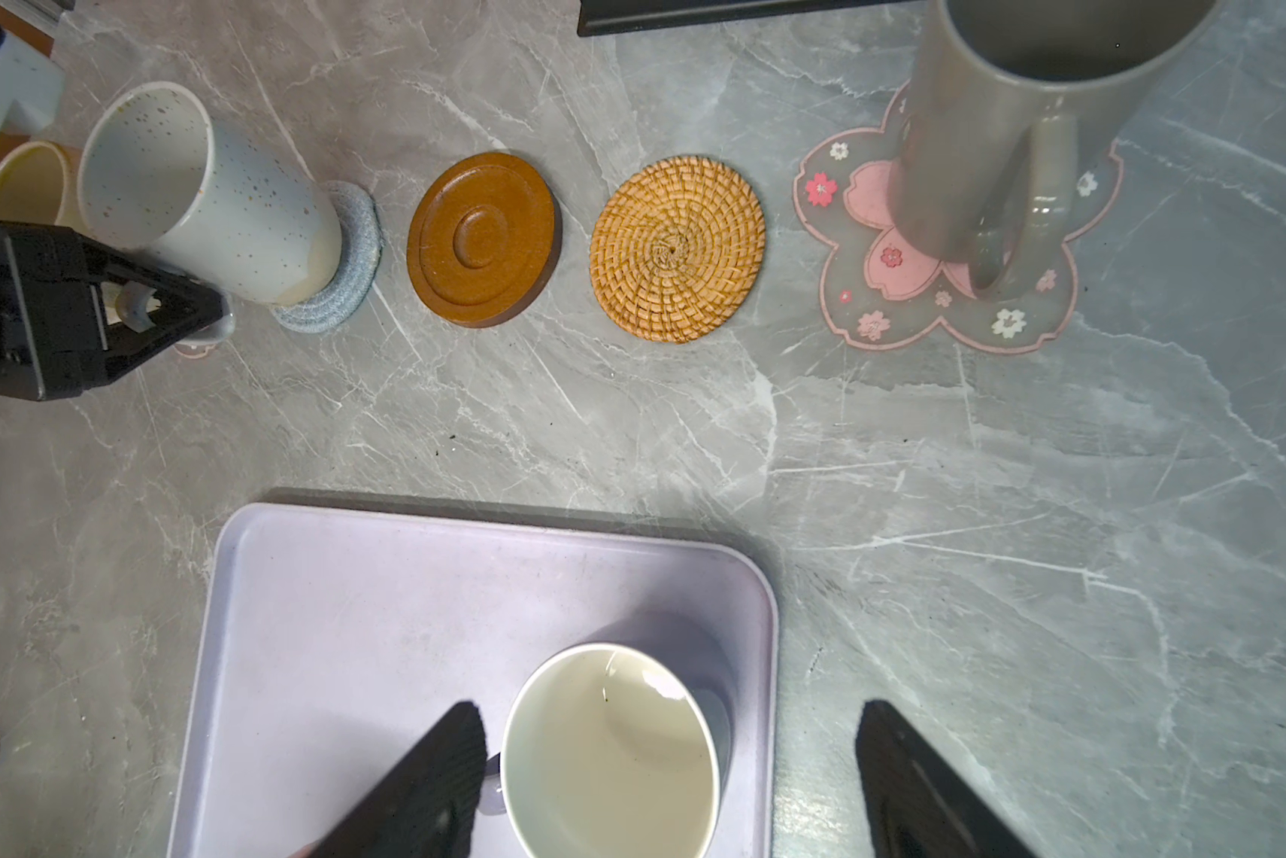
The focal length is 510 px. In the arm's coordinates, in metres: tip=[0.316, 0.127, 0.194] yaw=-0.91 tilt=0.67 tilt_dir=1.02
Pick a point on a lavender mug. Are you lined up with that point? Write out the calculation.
Lavender mug: at (614, 774)
Spot straight below the gripper: (757, 594)
Gap right in the picture: about -0.069 m
Gap up in the picture: about -0.078 m
Picture right, in the arm's axes = (cos(yaw), sin(yaw)) = (cos(-0.91), sin(-0.91)) = (0.614, -0.790)
Picture up, in the arm's axes = (-sin(yaw), cos(yaw)) = (0.790, 0.614)
Move = gap right * picture right + gap up * picture up = -0.069 * (0.614, -0.790) + (-0.078) * (0.790, 0.614) = (-0.104, 0.007) m
Goal = tip + move = (0.316, 0.127) + (-0.104, 0.007) = (0.212, 0.134) m
Length of the move = sqrt((-0.104)^2 + 0.007^2) = 0.104 m
Lined up (within 0.02 m)? 0.104 >= 0.02, so no
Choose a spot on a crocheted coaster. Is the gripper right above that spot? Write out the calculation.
Crocheted coaster: at (350, 266)
Spot straight below the gripper: (757, 594)
Gap right in the picture: about -0.276 m
Gap up in the picture: about 0.205 m
Picture right, in the arm's axes = (cos(yaw), sin(yaw)) = (cos(-0.91), sin(-0.91)) = (0.614, -0.790)
Picture up, in the arm's axes = (-sin(yaw), cos(yaw)) = (0.790, 0.614)
Move = gap right * picture right + gap up * picture up = -0.276 * (0.614, -0.790) + 0.205 * (0.790, 0.614) = (-0.008, 0.344) m
Goal = tip + move = (0.316, 0.127) + (-0.008, 0.344) = (0.308, 0.471) m
Length of the move = sqrt((-0.008)^2 + 0.344^2) = 0.344 m
Lined up (within 0.02 m)? 0.344 >= 0.02, so no
